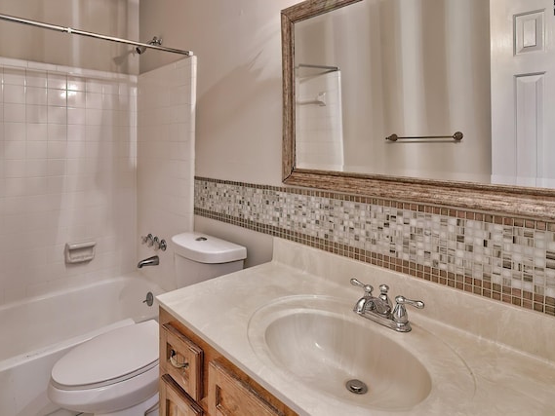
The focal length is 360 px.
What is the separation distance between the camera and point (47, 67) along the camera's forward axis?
210cm

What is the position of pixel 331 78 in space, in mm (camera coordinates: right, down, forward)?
(183, -444, 1240)

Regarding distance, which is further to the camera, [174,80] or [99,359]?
[174,80]

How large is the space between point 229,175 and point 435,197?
3.30 feet

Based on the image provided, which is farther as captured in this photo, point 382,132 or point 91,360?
point 91,360

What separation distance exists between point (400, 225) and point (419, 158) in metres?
0.20

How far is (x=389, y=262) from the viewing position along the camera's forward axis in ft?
3.63

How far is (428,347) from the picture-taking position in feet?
2.86

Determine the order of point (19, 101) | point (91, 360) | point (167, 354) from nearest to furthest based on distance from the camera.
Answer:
point (167, 354)
point (91, 360)
point (19, 101)

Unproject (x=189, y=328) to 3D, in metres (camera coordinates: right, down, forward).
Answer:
(-0.24, 0.32, 0.96)

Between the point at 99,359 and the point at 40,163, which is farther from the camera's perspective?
the point at 40,163

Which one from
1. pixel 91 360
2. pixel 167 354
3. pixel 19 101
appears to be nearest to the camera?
pixel 167 354

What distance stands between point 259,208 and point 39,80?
1.59 m

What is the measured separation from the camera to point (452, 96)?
0.94 meters

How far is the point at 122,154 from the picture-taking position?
2.45 m

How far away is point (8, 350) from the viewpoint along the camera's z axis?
6.44 feet

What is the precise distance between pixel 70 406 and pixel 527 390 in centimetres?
146

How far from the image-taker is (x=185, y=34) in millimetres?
1985

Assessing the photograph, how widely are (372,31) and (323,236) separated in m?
0.68

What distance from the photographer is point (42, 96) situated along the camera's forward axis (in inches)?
82.3

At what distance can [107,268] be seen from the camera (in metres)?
2.46

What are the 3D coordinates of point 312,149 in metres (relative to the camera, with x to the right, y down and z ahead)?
(0.13, -0.21, 1.30)

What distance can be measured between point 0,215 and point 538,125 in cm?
246
